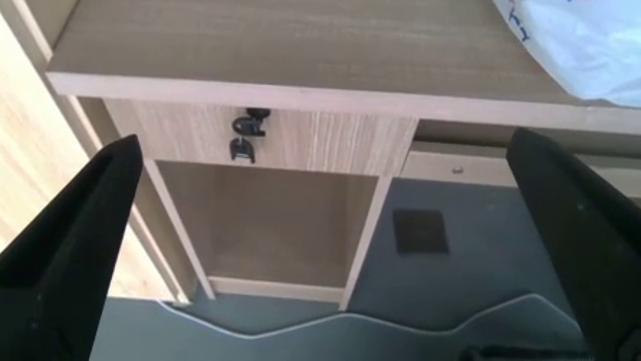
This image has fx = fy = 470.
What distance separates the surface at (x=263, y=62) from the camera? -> 403 mm from the camera.
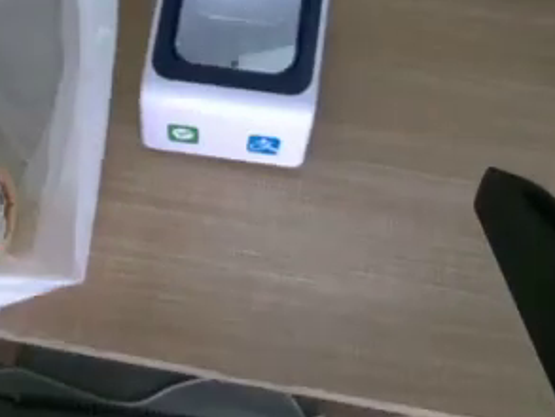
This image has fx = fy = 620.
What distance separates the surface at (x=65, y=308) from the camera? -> 341 mm from the camera.
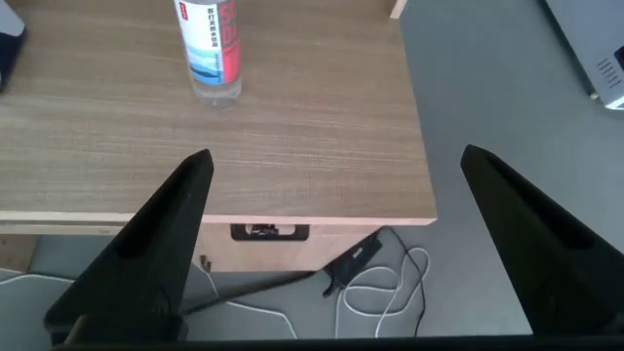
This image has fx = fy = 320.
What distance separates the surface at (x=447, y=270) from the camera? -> 1195 mm from the camera.
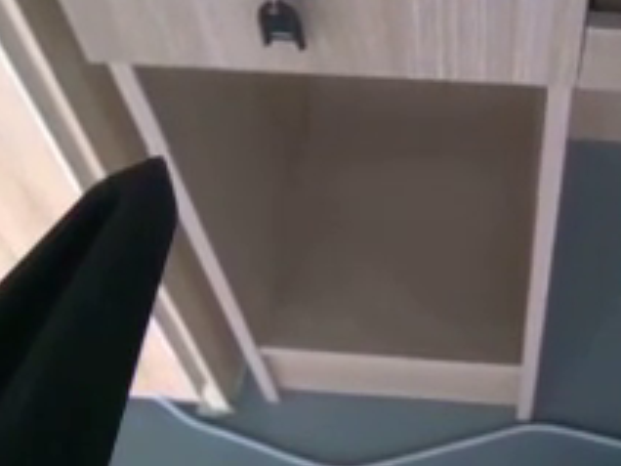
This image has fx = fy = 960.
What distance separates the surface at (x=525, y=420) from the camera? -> 1043 mm from the camera.
